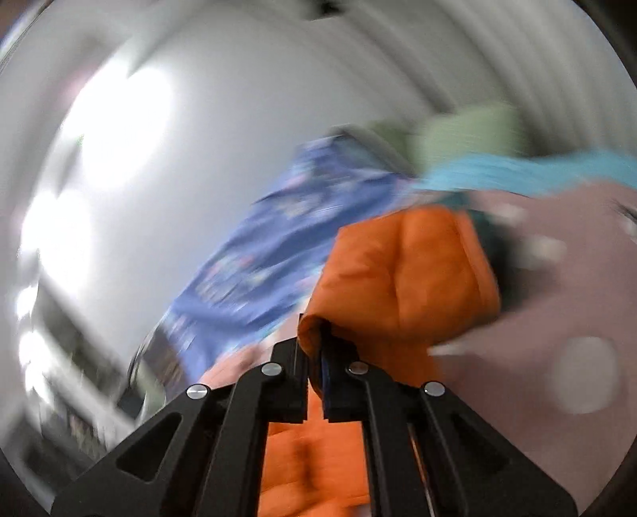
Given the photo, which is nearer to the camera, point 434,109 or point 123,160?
point 434,109

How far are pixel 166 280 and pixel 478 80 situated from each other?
5.842 feet

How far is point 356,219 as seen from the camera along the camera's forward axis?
1.01m

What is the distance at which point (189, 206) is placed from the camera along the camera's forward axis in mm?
1223

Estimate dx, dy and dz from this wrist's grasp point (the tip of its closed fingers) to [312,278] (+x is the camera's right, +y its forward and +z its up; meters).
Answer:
(-0.014, 0.875, -0.040)

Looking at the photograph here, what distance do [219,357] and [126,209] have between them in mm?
1086

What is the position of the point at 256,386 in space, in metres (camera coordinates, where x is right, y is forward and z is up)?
(-0.019, 0.071, -0.041)

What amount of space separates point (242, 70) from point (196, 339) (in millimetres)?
1572

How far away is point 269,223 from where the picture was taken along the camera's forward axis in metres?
1.11

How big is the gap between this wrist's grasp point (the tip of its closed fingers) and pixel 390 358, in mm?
42

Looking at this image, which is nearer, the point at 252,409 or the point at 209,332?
the point at 252,409

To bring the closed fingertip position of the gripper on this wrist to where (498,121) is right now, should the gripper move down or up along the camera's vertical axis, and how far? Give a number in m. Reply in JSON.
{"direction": "up", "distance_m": 0.396}

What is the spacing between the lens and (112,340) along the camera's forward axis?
1369 millimetres

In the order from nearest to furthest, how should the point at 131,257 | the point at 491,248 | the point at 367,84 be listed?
1. the point at 491,248
2. the point at 367,84
3. the point at 131,257

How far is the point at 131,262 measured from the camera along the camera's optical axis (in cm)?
126.0

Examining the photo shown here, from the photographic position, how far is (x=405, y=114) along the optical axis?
39.61 inches

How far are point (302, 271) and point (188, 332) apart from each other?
2.424ft

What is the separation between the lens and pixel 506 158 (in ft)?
1.30

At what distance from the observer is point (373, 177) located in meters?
0.98

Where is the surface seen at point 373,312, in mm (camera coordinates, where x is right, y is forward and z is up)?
(24, 99, -22)

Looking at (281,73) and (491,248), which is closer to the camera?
(491,248)

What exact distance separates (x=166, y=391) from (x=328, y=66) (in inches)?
88.90

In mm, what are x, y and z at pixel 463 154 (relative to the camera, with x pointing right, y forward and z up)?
(436, 577, 312)

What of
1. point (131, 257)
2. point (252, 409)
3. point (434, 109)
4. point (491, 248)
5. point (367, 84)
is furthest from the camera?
point (131, 257)

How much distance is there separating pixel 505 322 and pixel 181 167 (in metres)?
1.50

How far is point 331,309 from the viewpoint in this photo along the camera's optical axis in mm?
98

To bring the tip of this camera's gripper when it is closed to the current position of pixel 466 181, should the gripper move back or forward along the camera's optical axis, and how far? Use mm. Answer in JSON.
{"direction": "forward", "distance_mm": 356}
